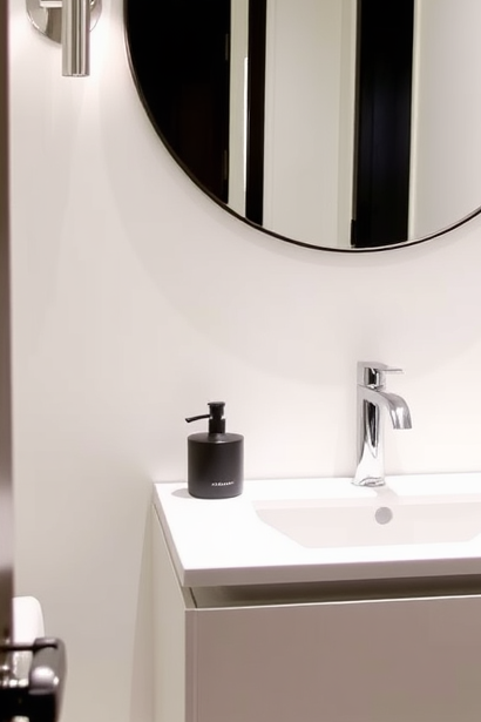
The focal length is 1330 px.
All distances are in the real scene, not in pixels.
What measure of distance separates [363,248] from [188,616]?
2.22ft

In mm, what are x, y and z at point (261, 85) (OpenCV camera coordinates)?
(30, -393, 1894)

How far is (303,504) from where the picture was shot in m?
1.84

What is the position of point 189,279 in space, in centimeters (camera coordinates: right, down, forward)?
(-7, -12, 192)

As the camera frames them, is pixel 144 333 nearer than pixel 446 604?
No

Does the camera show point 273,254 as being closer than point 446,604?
No

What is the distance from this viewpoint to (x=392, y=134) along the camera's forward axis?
192cm

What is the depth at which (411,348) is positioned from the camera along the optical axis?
1.98 m

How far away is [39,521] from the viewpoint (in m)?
1.93

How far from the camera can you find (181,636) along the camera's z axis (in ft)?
5.05

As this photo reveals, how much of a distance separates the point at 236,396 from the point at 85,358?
0.23 metres

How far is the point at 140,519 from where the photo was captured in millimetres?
1946

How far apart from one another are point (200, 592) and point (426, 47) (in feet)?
2.85

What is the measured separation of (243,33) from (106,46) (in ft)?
0.64

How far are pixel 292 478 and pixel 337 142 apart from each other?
498 mm

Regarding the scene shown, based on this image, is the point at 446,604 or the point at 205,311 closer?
the point at 446,604

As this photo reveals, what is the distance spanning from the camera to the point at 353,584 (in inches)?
62.8

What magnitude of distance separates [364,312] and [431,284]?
0.11m

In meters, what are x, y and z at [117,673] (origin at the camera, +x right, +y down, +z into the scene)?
(-0.18, 0.46, 1.97)

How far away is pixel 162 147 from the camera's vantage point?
1.89 m

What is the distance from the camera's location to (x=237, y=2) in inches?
73.8
